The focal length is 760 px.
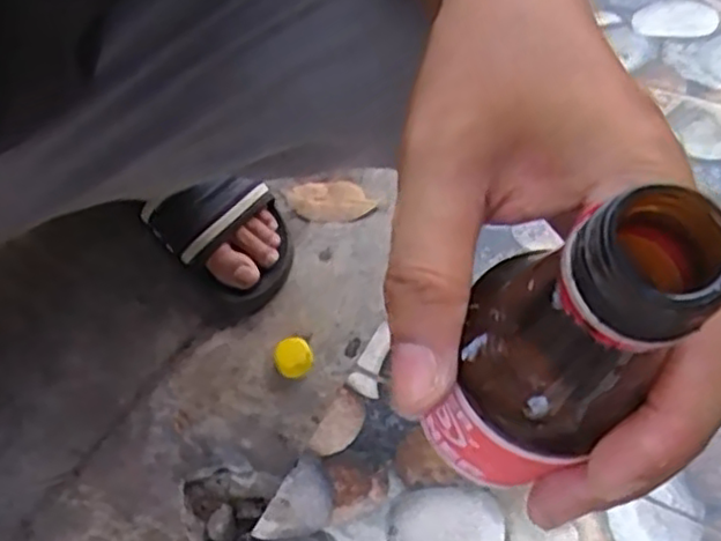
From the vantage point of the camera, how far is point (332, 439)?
1.875 feet

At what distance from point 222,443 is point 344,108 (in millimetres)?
332

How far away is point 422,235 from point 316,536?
1.310 ft

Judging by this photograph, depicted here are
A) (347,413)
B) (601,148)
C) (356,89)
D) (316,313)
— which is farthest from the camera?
(316,313)

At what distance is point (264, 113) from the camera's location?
15.81 inches

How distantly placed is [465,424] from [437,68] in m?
0.09

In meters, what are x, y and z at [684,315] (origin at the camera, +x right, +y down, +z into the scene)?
(0.054, 0.007, 0.125)

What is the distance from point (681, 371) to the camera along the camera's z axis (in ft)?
0.53

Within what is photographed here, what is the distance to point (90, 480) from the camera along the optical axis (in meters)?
0.58

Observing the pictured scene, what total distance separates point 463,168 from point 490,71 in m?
0.03

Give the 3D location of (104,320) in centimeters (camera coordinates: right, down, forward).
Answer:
(-22.2, 4.4, 65.5)

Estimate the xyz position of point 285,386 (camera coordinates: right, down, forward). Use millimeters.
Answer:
(-60, 94, 609)

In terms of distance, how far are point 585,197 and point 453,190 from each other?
0.102 feet

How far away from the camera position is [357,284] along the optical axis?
0.65 meters

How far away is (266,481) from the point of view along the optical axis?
60.8cm

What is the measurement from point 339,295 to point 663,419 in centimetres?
49.6

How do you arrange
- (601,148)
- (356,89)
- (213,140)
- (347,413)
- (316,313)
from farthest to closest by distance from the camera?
1. (316,313)
2. (347,413)
3. (213,140)
4. (356,89)
5. (601,148)

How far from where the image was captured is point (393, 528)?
52.7cm

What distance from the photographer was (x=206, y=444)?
1.998 feet

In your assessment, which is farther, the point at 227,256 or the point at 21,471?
the point at 227,256

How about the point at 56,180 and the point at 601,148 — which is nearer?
the point at 601,148

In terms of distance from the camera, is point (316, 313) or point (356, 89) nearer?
point (356, 89)

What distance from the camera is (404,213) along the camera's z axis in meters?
0.19
